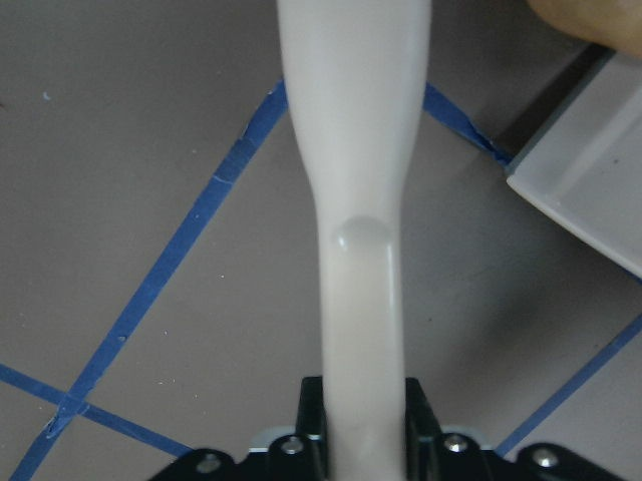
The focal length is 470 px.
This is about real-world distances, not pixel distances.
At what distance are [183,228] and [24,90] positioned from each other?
0.283ft

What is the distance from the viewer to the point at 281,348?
0.252 metres

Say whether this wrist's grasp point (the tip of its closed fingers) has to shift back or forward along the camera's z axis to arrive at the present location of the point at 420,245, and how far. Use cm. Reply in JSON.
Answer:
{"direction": "forward", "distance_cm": 7.5}

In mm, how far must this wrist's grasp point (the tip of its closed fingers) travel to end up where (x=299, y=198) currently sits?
102

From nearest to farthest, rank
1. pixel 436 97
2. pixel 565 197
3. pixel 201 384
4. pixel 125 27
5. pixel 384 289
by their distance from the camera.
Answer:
1. pixel 384 289
2. pixel 125 27
3. pixel 436 97
4. pixel 565 197
5. pixel 201 384

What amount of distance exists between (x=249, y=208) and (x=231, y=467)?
0.432ft

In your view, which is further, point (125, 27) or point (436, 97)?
point (436, 97)

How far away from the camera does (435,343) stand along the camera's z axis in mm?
259

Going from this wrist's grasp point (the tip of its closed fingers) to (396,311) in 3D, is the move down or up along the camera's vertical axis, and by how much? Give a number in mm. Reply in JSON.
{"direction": "up", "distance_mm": 39}

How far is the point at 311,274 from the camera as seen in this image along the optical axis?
0.777ft

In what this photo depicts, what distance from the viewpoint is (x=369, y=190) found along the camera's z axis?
119mm

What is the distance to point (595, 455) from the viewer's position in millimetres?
304

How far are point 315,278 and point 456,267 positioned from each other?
0.074 metres

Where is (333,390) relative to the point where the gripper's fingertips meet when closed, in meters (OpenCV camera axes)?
(-0.010, -0.017, -0.033)

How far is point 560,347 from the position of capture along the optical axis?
0.267m

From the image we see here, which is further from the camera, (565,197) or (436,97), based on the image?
(565,197)

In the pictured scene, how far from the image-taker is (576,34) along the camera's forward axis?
17.8 centimetres

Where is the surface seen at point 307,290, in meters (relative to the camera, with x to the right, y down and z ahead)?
(-0.008, 0.025, 0.240)

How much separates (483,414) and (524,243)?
113mm

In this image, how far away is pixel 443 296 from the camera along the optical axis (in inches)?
9.77

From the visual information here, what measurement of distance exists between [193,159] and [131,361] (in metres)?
0.116

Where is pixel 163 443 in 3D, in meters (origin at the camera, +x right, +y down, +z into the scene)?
(-0.094, 0.117, 0.271)

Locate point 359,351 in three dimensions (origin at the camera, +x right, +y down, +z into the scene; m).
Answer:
(0.010, 0.029, 0.124)

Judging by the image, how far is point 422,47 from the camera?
4.62 inches

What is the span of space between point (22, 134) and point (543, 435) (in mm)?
330

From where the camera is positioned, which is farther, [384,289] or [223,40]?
[223,40]

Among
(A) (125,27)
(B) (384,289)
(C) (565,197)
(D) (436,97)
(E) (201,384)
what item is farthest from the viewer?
(E) (201,384)
